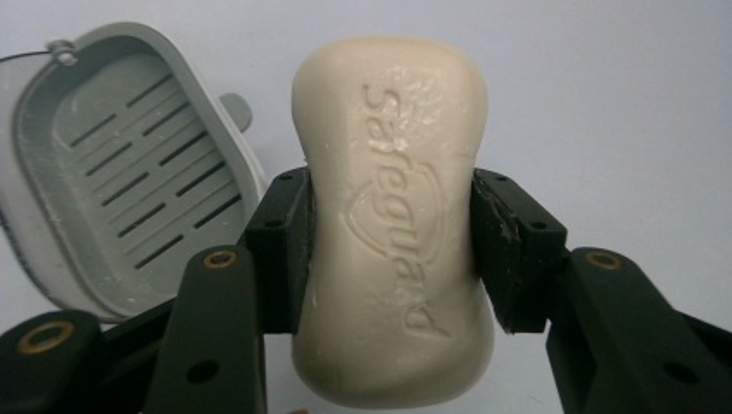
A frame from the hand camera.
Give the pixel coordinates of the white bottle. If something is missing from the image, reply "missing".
missing
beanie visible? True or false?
false
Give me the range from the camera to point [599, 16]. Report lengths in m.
0.257 metres
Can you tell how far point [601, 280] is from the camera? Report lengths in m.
0.064 metres
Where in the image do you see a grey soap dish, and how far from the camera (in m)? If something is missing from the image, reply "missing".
[130, 181], 0.163 metres
